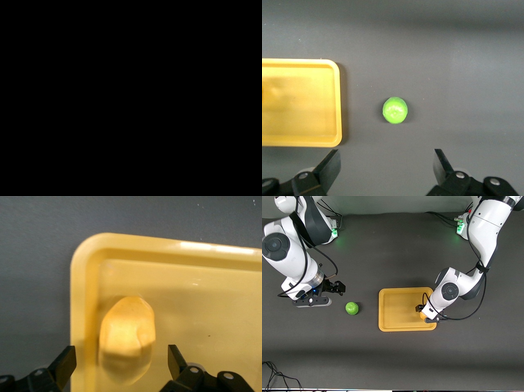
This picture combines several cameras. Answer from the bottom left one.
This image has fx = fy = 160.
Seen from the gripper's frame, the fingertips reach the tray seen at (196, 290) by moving 92mm right, 65mm up and 42mm forward.
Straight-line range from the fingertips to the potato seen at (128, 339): 21mm.
